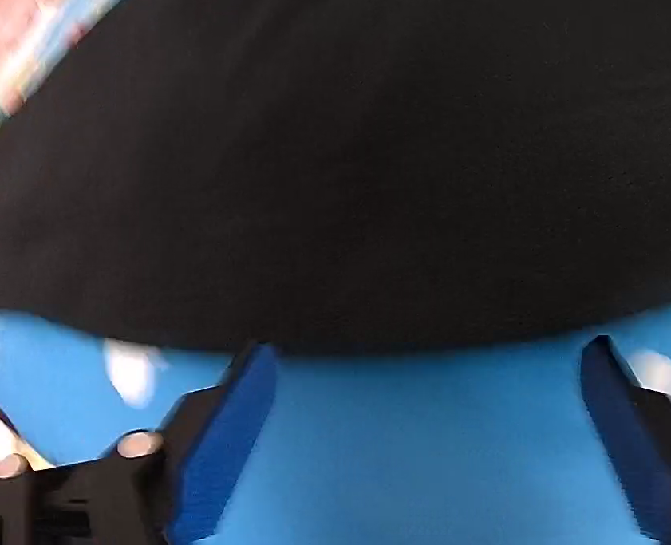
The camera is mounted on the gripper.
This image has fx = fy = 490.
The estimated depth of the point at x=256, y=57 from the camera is 7.6 in.
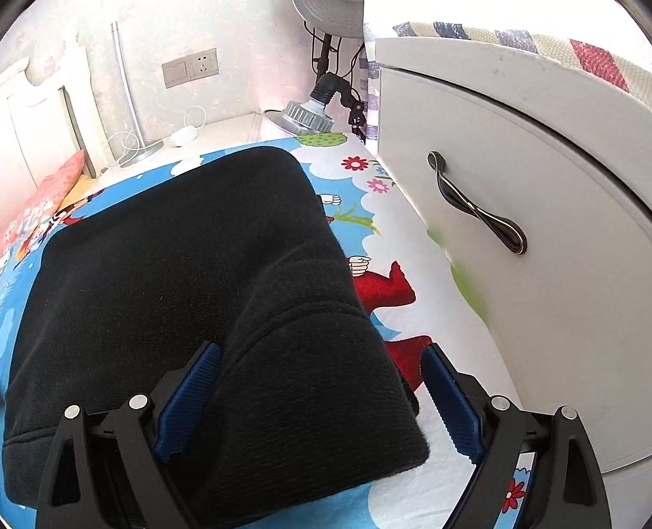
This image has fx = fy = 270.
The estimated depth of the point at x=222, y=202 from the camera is 6.2 in.
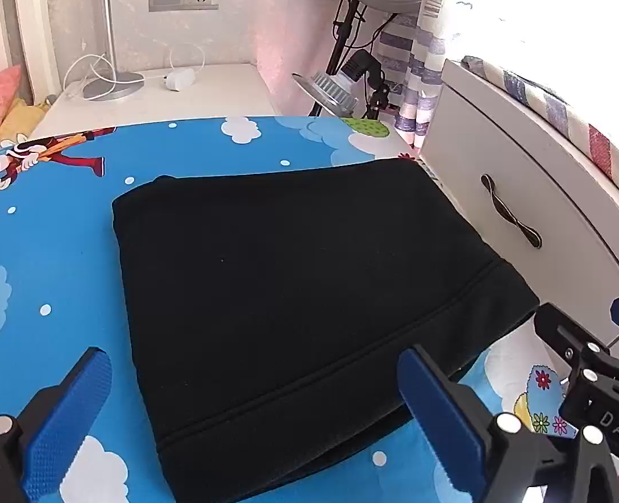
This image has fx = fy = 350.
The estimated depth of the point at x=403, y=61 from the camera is 28.8 in.
